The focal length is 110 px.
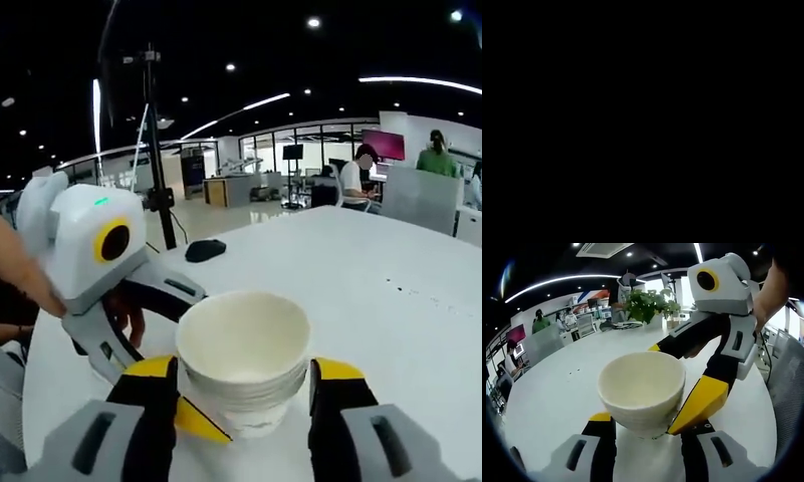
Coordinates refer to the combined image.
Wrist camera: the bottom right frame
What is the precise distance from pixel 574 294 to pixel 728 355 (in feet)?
19.705

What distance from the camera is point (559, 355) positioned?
1.710 feet

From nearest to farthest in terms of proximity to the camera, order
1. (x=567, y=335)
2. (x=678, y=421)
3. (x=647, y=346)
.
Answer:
1. (x=678, y=421)
2. (x=647, y=346)
3. (x=567, y=335)

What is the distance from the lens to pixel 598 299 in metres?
3.161

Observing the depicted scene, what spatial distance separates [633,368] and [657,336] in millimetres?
461

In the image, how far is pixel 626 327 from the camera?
32.79 inches

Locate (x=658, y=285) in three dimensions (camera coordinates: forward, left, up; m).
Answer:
(4.552, -0.592, 4.156)

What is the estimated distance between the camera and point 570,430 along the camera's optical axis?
0.130 meters

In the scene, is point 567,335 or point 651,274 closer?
point 567,335

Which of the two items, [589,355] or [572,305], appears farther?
[572,305]

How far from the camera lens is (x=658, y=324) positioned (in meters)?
0.700

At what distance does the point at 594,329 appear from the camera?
8.312ft

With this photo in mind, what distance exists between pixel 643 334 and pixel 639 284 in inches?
246.83

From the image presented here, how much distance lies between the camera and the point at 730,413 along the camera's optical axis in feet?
0.427

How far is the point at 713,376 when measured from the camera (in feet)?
0.212

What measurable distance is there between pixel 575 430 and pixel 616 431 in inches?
3.48

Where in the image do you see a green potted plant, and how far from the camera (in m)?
(650,305), 0.567 m

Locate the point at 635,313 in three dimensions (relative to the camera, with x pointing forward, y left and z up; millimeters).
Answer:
(651, 80, 326)

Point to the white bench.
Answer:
(555, 386)
